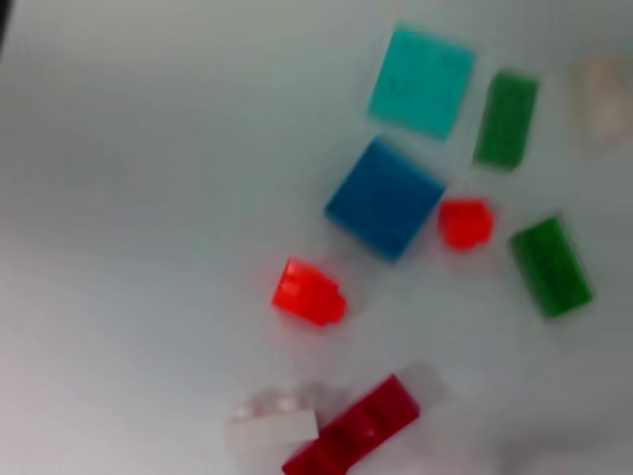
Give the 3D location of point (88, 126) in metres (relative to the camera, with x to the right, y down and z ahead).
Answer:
(-0.086, -0.042, 0.222)

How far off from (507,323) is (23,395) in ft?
0.56

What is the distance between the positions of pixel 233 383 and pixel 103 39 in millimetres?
136

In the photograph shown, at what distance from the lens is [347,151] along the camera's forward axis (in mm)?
223

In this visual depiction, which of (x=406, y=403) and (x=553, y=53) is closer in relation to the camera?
(x=406, y=403)

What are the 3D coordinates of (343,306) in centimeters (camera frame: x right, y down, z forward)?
(0.7, 2.3, 20.8)

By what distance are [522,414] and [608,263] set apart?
63 mm

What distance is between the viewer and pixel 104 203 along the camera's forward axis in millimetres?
218

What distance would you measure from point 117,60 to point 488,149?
0.460 feet

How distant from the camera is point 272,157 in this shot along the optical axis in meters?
0.22

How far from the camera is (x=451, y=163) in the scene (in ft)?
0.73

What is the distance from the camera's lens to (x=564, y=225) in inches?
8.73

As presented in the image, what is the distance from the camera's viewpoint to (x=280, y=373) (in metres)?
0.21

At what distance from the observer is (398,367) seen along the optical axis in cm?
21.4

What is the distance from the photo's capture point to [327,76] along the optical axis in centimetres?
22.6

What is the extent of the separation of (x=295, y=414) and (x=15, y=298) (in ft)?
0.35

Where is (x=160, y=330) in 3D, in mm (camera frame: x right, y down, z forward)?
(-58, 32, 214)

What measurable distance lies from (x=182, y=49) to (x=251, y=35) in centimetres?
2.6

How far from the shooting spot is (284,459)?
0.681ft
